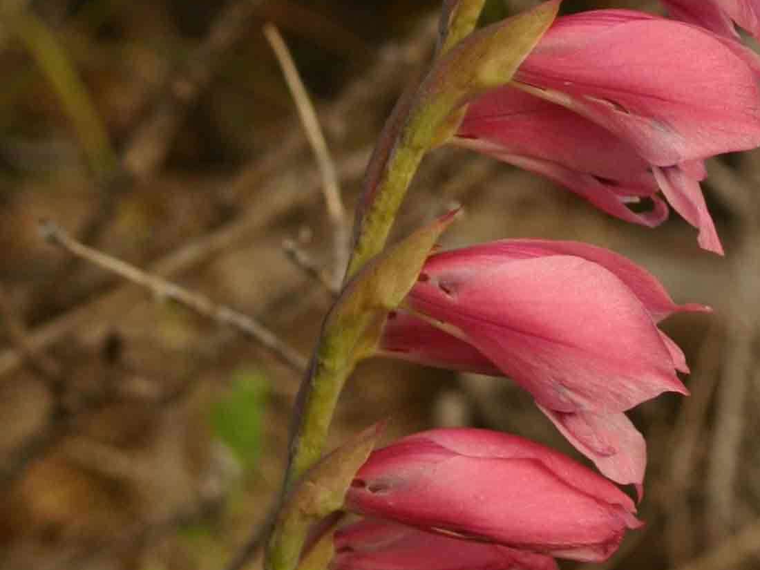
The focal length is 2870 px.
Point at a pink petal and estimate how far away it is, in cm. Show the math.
Location: (492, 491)
Opposite edges: (362, 468), (638, 518)
Size in the image = sqrt((638 - 362)^2 + (518 - 468)^2) = 280 px
True size ≈ 2.8 cm
Distance = focal length * true size / size in the image = 2870 * 2.8 / 280 = 28.7 cm
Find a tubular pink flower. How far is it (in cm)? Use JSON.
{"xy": [630, 113], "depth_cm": 28.8}
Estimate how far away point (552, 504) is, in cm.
28.9
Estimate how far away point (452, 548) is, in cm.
29.9
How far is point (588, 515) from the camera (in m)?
0.29
